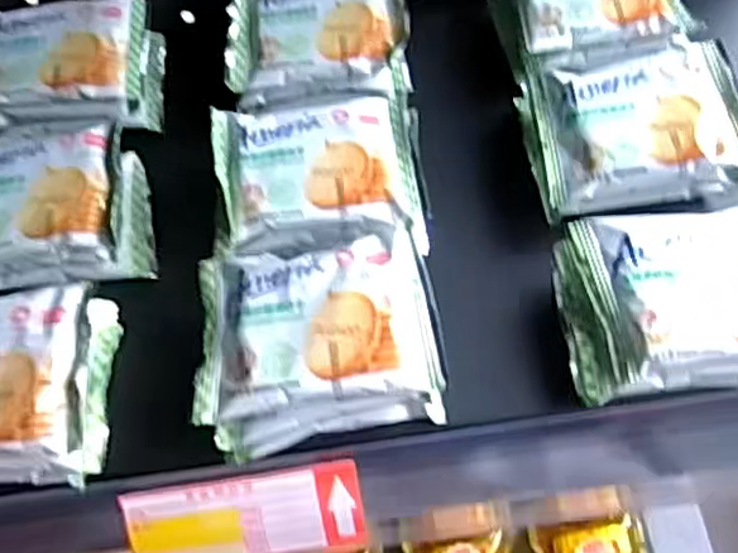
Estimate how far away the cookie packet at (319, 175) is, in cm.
35.2
